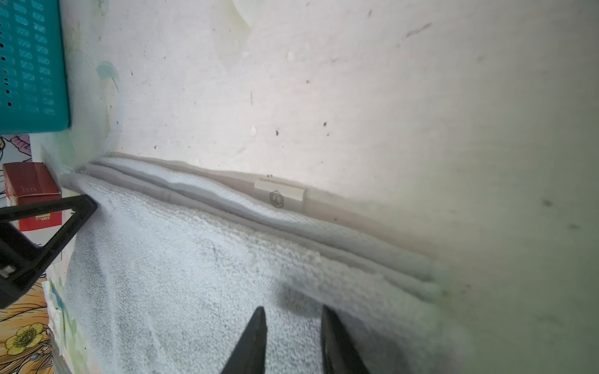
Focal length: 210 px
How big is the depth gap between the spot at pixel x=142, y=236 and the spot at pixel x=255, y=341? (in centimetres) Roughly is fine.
~10 cm
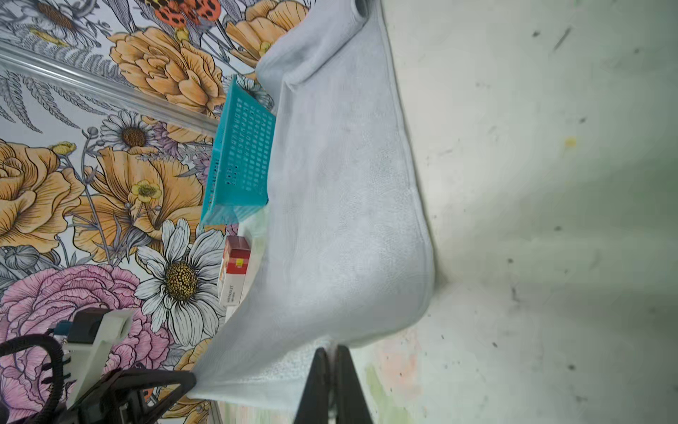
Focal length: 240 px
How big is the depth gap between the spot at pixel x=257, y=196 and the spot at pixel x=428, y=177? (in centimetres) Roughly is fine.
~32 cm
